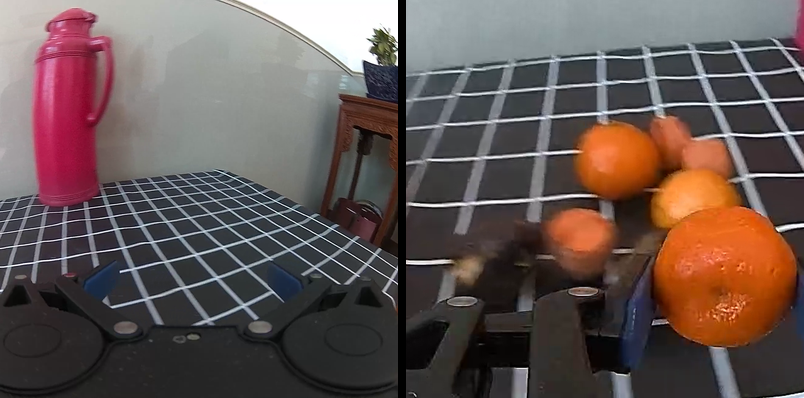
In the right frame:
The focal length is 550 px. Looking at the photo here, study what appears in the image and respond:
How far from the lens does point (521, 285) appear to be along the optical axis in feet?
0.798

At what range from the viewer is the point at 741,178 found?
0.998 ft

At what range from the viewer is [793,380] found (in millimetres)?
195

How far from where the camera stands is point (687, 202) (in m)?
0.239

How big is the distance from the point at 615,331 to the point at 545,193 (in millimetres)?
217

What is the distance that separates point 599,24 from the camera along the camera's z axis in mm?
493

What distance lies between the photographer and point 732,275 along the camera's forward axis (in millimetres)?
121

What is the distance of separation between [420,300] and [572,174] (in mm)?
121

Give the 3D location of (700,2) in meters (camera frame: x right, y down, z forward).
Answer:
(0.085, -0.183, 0.482)

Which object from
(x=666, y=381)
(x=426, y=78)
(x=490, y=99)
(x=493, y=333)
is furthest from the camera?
(x=426, y=78)

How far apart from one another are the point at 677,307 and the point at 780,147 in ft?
0.752

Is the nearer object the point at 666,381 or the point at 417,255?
the point at 666,381

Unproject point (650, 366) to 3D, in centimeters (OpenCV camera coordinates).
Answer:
(1.6, 6.7, 21.1)

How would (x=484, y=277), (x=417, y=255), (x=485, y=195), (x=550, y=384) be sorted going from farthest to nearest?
1. (x=485, y=195)
2. (x=417, y=255)
3. (x=484, y=277)
4. (x=550, y=384)

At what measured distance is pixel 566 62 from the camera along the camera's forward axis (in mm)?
461

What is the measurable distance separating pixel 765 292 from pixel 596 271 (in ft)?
0.407

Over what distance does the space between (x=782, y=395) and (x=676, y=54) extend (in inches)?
13.09

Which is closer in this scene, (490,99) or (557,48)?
(490,99)

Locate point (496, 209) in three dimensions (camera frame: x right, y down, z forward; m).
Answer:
(-0.061, 0.007, 0.303)

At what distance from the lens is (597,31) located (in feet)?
1.628

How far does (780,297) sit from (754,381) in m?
0.092

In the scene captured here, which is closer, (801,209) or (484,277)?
(484,277)

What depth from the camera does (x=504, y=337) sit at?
0.327 ft
